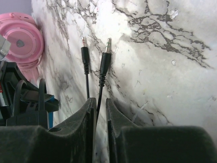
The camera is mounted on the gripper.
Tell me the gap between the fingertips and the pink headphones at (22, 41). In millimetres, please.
290
